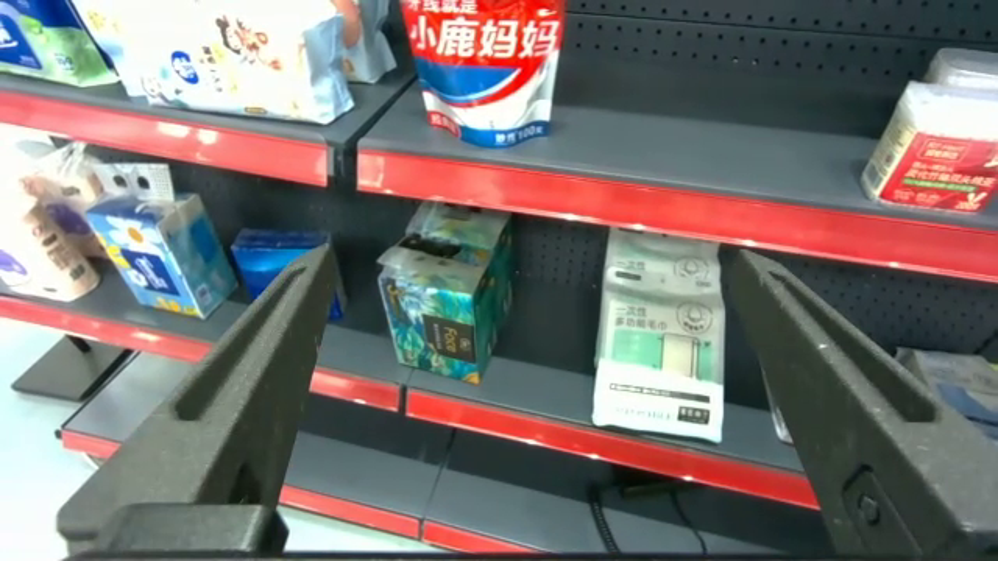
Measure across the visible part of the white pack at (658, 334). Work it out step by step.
True span: about 17.6 cm
Opposite edges: (599, 329), (724, 341)
Apparent span = sqrt((724 - 599)^2 + (341 - 329)^2) = 126 px
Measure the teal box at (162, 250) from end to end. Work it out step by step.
True span: about 19.5 cm
Opposite edges: (139, 199), (191, 315)
Apparent span = sqrt((191 - 139)^2 + (315 - 199)^2) = 127 px
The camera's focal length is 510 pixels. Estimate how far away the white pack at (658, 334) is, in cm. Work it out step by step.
Distance = focal length * true span / apparent span = 510 * 17.6 / 126 = 71.2 cm
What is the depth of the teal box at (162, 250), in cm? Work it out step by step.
Distance = focal length * true span / apparent span = 510 * 19.5 / 127 = 78.3 cm
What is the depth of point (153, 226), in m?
0.727
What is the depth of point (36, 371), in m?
1.376
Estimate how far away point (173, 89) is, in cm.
51.4
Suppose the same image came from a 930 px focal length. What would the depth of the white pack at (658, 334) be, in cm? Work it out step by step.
Distance = focal length * true span / apparent span = 930 * 17.6 / 126 = 129.9 cm
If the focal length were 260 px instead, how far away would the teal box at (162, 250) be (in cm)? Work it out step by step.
Distance = focal length * true span / apparent span = 260 * 19.5 / 127 = 39.9 cm
